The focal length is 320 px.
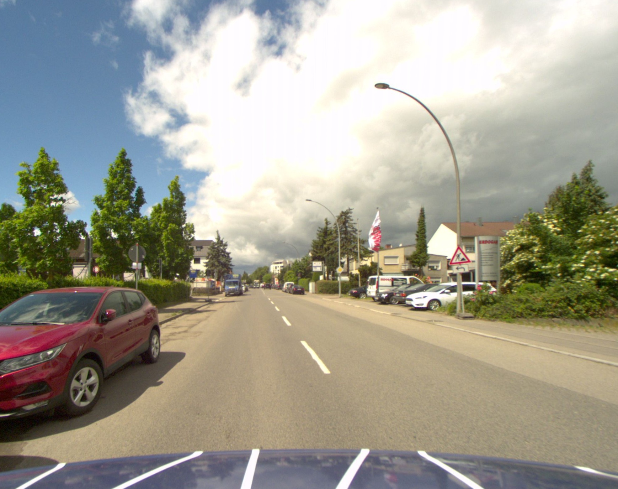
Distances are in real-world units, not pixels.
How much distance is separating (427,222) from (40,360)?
4913 cm

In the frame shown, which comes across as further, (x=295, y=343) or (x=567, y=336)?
(x=567, y=336)

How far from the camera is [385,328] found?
474 inches

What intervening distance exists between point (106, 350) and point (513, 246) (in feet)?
69.3

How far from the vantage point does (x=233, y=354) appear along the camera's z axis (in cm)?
745

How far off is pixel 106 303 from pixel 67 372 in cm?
150

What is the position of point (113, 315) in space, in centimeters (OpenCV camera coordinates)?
(-319, 112, 469)

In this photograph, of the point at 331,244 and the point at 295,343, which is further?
the point at 331,244

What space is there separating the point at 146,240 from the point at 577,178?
38816 mm

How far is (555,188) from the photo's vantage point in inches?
1498

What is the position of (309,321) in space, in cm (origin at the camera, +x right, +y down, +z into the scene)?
(-10, 325, 1365)

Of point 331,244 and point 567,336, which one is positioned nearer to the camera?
point 567,336

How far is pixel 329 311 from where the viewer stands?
18751 millimetres

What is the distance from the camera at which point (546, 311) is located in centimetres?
1327

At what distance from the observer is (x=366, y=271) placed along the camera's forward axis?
1353 inches

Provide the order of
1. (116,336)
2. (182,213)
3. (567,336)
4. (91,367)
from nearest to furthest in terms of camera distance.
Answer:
(91,367)
(116,336)
(567,336)
(182,213)

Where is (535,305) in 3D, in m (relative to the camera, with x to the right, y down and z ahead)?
(8.35, 2.39, 13.66)

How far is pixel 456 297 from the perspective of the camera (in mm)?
17603

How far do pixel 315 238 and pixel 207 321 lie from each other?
4318 cm

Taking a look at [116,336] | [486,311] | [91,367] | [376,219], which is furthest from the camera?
[376,219]

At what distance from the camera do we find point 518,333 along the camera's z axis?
1085cm

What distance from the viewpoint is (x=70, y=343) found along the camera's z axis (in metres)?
3.43

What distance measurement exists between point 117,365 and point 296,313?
13.2 metres
